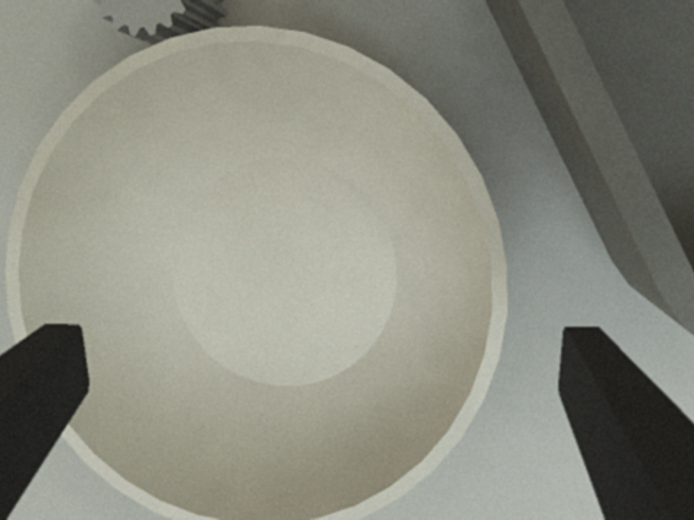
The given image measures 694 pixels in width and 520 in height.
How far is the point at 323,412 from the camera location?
190 mm

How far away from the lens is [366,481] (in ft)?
0.559

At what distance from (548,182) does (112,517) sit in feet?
0.465

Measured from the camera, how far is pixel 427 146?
0.537ft

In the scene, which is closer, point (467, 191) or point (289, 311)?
point (467, 191)

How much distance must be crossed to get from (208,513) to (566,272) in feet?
0.319

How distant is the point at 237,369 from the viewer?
7.77 inches

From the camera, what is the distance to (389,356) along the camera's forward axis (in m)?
0.187

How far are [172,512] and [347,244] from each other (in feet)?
0.233

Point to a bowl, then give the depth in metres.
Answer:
[262, 276], 0.194 metres

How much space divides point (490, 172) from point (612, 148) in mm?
58

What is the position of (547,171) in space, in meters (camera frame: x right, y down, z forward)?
(0.047, -0.021, 0.183)

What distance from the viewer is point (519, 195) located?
185 mm

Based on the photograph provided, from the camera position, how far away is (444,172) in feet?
0.537

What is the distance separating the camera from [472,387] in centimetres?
15.9

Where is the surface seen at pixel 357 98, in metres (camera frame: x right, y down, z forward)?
(0.002, -0.034, 0.168)

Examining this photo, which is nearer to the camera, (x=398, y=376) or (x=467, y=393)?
(x=467, y=393)
